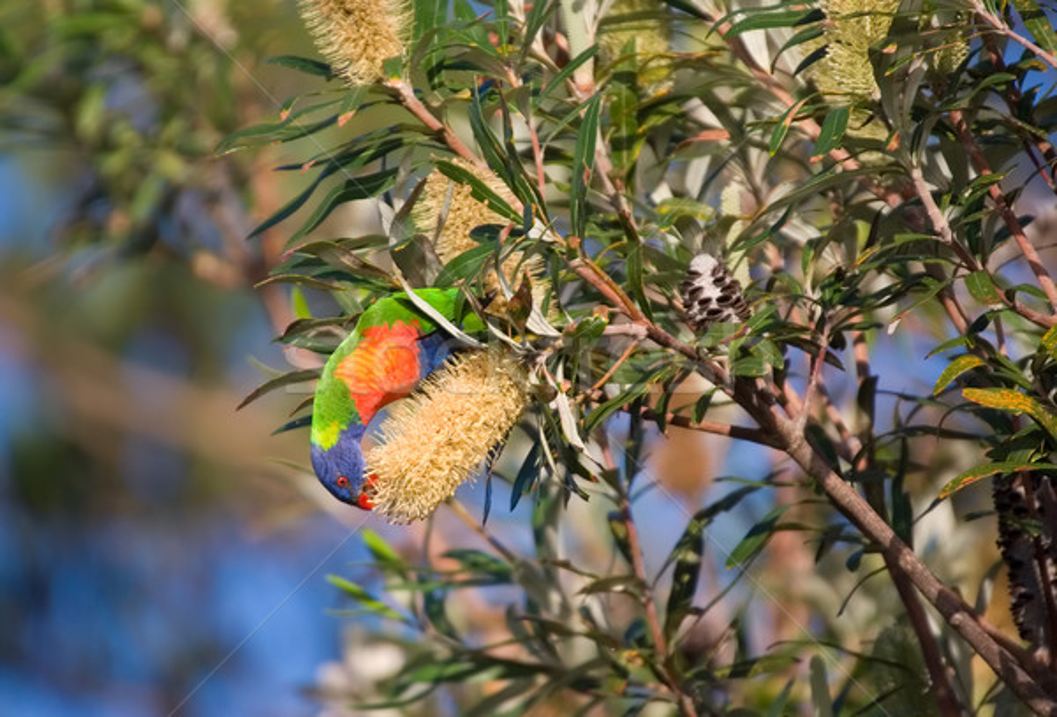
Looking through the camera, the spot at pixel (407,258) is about 100.7 cm away.
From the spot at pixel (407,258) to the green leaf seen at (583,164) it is 11.7 cm.
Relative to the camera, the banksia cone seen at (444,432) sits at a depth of 99.5 cm.
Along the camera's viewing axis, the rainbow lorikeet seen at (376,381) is 101.1 cm out.
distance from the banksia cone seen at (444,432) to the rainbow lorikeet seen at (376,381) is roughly 5.3 cm
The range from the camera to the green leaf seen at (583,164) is 101.7 cm.
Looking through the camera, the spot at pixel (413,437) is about 99.7 cm away.
